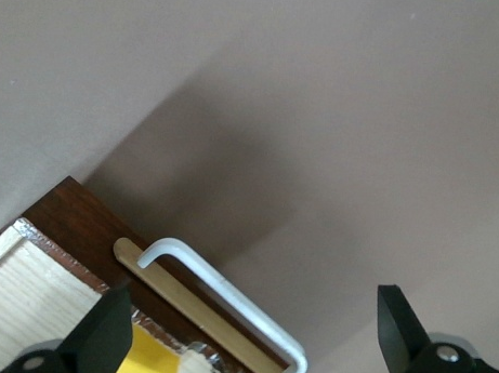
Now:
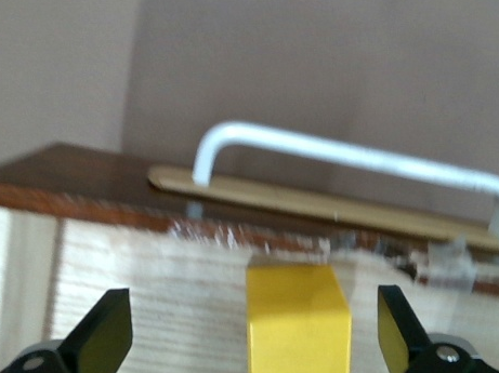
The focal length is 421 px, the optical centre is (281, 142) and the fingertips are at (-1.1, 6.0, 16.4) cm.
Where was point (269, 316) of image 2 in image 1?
[130, 360]
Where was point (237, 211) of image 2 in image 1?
[150, 299]
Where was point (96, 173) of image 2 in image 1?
[85, 228]
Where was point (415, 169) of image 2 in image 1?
[261, 325]
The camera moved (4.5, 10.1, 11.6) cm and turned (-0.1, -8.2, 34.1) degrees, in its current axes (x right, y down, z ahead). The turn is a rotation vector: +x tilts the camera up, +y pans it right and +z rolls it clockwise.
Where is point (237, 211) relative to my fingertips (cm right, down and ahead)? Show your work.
Same point in image 1: (150, 299)
Lens distortion: small
With the camera's turn undone = (150, 299) rotated by (0.1, 8.2, -34.1) degrees = (317, 324)
Disparity in y = 324 - 211 = 113 px
Pixels from centre = 324 - 142 = 182 px
Depth = (focal length * move down - pixels from centre * move ahead) / disparity = (421 * 10.1 - 182 * 11.6) / 113 = (4252.1 - 2111.2) / 113 = 2140.9 / 113 = 18.9 cm
Right of the camera = (x - centre x) * depth / focal length = (237 - 281) * 18.9 / 421 = -2.0 cm
Down from the camera = (y - centre y) * depth / focal length = (211 - 142) * 18.9 / 421 = 3.1 cm
Offset = (right, down, depth) - fingertips = (-2.0, 3.1, 18.9) - (-1.1, 6.0, 16.4) = (-0.9, -2.9, 2.5) cm
Would closing now pinch that exact spot? no
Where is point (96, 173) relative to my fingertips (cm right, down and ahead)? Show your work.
Same point in image 1: (85, 228)
Lens distortion: small
With the camera's turn undone = (85, 228) rotated by (0.1, 8.2, -34.1) degrees = (227, 298)
Disparity in x = 227 - 96 = 131 px
Pixels from centre = 227 - 281 = -54 px
Depth = (focal length * move right - pixels from centre * move ahead) / disparity = (421 * 4.5 - (-54) * 11.6) / 131 = (1894.5 - (-626.4)) / 131 = 2520.9 / 131 = 19.2 cm
Right of the camera = (x - centre x) * depth / focal length = (96 - 281) * 19.2 / 421 = -8.4 cm
Down from the camera = (y - centre y) * depth / focal length = (173 - 142) * 19.2 / 421 = 1.4 cm
Offset = (right, down, depth) - fingertips = (-8.4, 1.4, 19.2) - (-1.1, 6.0, 16.4) = (-7.3, -4.6, 2.8) cm
Would closing now pinch that exact spot? no
